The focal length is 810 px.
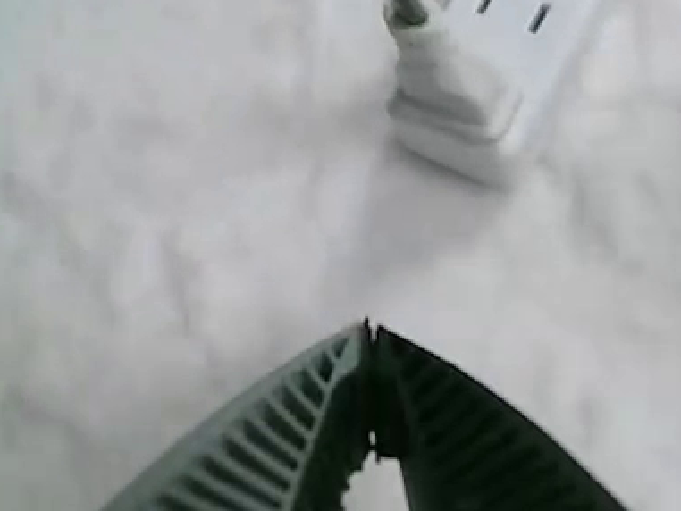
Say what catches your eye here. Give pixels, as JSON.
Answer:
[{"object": "white socket", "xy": [499, 56]}]

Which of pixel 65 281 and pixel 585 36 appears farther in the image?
pixel 65 281

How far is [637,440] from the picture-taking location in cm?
14.5

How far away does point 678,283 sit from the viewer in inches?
5.94

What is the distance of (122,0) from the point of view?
21.3cm

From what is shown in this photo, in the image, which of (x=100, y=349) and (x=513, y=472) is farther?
(x=100, y=349)

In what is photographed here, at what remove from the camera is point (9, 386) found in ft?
0.611

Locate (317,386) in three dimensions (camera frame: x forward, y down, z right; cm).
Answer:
(11.3, 1.8, -0.3)

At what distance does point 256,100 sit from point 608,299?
93 millimetres

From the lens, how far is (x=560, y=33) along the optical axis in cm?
16.5

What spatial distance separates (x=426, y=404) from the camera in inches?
4.44

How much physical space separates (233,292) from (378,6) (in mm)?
75

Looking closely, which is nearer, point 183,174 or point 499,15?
point 499,15

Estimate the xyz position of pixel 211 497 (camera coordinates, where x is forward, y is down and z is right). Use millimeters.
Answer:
(94, 27, -14)

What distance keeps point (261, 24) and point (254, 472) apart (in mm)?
130

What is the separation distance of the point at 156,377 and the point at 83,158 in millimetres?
59

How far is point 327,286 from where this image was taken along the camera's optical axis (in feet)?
0.564

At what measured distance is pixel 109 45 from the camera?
20.9 cm
